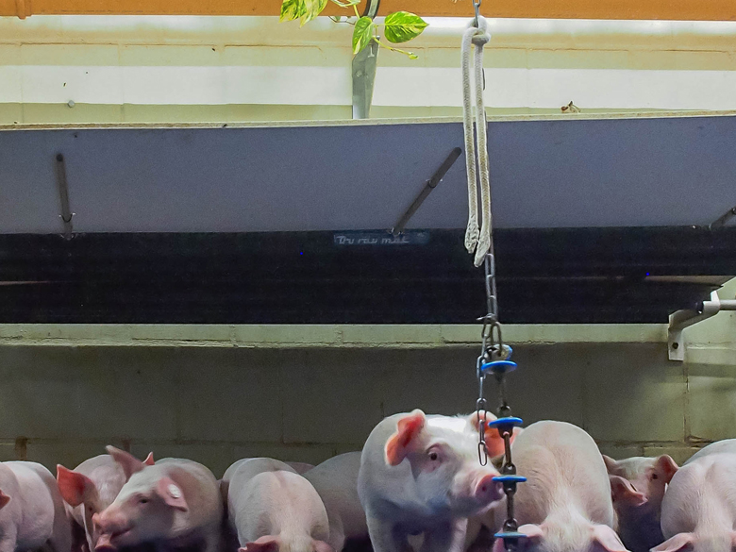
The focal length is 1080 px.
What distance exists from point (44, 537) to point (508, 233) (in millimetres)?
1933

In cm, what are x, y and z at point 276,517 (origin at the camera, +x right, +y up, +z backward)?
(-28, -76, -344)

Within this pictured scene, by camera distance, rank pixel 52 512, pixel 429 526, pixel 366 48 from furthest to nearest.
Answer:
pixel 366 48
pixel 52 512
pixel 429 526

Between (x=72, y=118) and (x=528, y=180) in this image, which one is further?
(x=72, y=118)

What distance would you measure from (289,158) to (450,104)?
2.24m

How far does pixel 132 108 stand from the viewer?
17.2 feet

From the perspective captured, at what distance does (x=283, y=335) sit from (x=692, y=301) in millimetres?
1906

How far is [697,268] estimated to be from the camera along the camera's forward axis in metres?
4.19

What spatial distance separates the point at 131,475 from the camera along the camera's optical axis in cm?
408

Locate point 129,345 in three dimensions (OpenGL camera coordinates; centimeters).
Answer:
(-111, -32, -513)

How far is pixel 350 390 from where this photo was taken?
16.8 feet

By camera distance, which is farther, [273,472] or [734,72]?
[734,72]

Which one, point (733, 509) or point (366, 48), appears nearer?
point (733, 509)

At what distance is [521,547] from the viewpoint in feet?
9.97

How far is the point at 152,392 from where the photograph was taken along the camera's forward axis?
5.09 metres

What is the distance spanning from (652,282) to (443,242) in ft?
3.33

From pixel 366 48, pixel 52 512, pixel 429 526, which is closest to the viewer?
pixel 429 526

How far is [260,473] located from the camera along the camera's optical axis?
12.4ft

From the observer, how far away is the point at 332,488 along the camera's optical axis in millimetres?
3940

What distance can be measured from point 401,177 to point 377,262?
0.82 m

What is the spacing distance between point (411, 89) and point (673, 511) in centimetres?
255

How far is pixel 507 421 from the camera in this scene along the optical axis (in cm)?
228

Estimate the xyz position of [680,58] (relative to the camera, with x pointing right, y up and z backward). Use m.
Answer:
(1.60, 1.11, -5.39)
